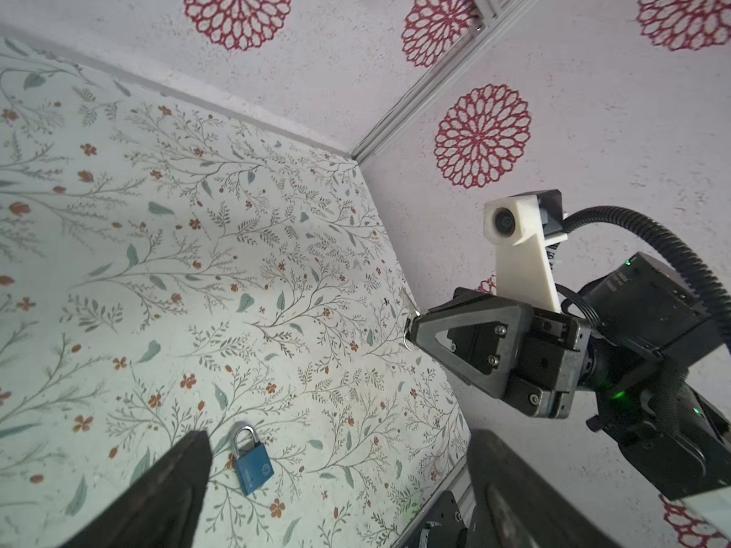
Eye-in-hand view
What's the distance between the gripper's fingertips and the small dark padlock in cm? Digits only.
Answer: 30.3
